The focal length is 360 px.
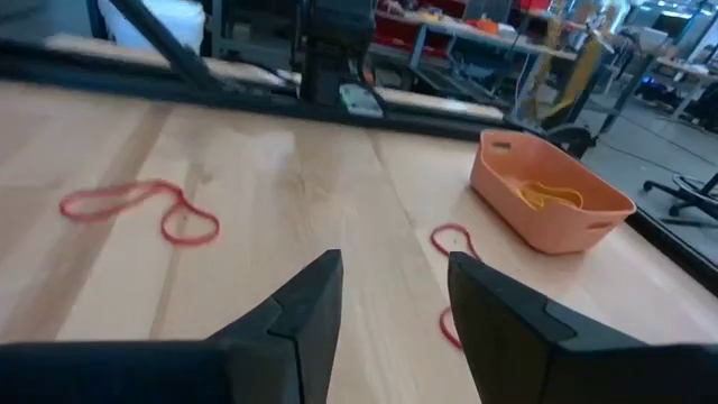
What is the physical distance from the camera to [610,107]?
11.886 feet

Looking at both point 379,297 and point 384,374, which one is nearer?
point 384,374

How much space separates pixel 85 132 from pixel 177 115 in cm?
9.4

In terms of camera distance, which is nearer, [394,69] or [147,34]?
[147,34]

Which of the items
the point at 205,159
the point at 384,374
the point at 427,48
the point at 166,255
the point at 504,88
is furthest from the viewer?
the point at 504,88

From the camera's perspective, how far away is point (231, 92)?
44.3cm

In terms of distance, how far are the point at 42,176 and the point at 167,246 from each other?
12.5 cm

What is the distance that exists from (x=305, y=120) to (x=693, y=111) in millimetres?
5171

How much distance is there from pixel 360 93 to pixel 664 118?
5.036 m

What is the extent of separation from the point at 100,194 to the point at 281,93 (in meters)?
0.274

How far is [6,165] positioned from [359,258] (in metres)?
0.281

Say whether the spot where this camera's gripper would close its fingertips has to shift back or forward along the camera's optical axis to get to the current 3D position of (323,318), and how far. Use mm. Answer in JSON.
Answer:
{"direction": "back", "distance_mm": 26}

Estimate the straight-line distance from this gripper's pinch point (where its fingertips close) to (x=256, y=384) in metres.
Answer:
0.069

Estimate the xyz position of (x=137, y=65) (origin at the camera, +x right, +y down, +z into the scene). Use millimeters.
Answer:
(-274, -169, 440)

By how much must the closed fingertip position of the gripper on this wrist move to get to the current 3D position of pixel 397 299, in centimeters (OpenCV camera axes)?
(1.5, 4.9, 15.0)

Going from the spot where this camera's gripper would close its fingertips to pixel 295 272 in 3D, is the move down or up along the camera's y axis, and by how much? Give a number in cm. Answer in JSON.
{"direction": "down", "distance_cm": 2.9}

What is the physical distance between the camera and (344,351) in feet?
0.706

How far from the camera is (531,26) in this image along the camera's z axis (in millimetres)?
3302

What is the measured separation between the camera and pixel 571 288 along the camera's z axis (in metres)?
0.317

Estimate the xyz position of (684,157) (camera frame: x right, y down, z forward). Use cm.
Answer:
(313.3, -45.2, 349.8)

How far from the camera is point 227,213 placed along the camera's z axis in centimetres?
29.1

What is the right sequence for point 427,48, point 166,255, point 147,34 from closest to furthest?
point 166,255, point 147,34, point 427,48

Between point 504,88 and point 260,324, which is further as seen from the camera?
point 504,88

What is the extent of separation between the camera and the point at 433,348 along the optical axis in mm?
232

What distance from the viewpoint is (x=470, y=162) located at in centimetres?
49.0

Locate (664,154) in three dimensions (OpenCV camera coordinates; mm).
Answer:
(2946, -486, 3507)

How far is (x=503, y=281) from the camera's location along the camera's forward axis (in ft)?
0.281
